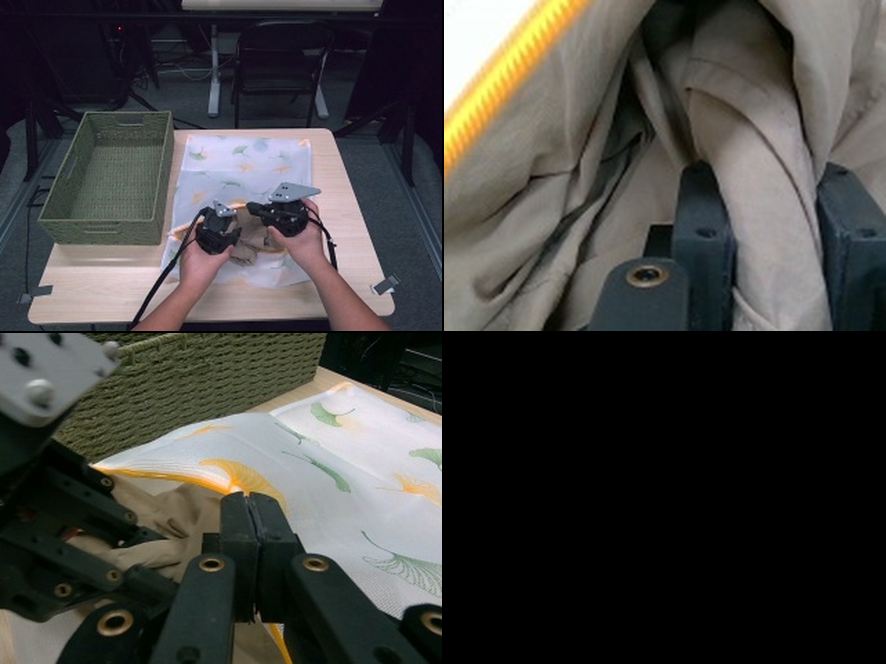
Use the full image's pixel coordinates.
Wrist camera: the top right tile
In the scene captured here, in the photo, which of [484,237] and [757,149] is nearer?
[757,149]

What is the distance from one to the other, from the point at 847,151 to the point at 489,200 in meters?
0.087

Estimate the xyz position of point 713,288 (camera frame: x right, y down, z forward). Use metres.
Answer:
(0.008, 0.019, 0.075)

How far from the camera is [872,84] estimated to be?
0.421ft

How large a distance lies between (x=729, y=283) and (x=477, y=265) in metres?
0.065

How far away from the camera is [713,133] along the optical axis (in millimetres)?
91

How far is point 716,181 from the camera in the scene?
0.311ft

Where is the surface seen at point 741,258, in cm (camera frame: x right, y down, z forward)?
(1.2, 1.5, 7.9)

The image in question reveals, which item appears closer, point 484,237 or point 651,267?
point 651,267

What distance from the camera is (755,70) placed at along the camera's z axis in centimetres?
9.0

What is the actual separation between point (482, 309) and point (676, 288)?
6.5cm

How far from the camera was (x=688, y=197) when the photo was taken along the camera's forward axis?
0.294 ft

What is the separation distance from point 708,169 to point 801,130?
0.068 ft

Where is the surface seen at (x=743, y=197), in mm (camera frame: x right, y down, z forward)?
(13, 5, 83)

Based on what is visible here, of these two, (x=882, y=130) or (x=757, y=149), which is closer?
(x=757, y=149)

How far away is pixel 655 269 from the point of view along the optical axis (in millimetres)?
73

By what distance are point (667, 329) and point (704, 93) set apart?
0.151ft

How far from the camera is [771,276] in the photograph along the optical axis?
0.250ft

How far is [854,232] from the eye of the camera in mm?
74

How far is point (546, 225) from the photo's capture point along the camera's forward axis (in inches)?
4.91

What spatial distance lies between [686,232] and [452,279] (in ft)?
0.209
